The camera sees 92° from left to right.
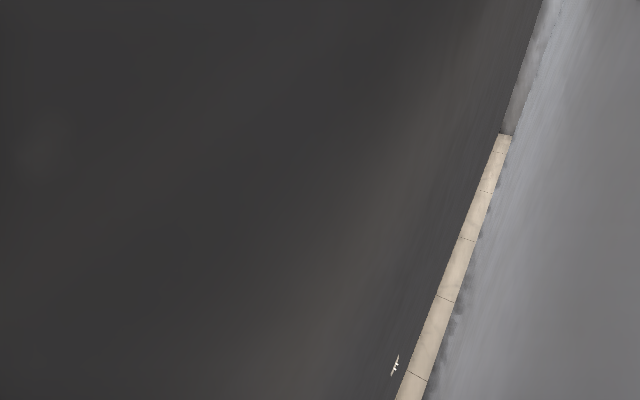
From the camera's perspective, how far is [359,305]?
401 mm

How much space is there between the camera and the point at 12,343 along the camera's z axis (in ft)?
0.27

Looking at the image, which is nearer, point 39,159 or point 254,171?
point 39,159

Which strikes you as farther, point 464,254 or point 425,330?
point 464,254

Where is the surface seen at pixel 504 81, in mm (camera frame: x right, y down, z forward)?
(897, -576, 1513)

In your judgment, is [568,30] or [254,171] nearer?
[254,171]

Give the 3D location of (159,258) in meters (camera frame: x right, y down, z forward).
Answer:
(-0.059, 0.022, 0.115)

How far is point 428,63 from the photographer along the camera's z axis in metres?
0.33

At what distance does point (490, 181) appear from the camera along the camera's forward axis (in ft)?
9.99

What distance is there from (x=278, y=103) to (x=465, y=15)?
1.277 ft

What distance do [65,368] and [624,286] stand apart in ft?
0.58

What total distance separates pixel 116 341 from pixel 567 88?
516 mm

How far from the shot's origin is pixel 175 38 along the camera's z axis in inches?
3.75

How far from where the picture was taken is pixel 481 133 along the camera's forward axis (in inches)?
50.33

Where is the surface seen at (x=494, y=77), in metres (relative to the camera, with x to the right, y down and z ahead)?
(0.568, -0.399, 1.012)

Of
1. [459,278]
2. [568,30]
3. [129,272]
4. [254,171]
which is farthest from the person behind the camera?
[459,278]

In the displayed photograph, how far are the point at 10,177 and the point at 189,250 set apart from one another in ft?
0.20

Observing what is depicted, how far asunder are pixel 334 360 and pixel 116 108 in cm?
37.3

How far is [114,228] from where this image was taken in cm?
9.7

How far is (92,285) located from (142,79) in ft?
0.21

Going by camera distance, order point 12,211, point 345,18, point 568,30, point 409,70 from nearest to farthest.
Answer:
point 12,211
point 345,18
point 409,70
point 568,30

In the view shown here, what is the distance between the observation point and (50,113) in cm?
7.5

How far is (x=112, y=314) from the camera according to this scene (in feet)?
0.35
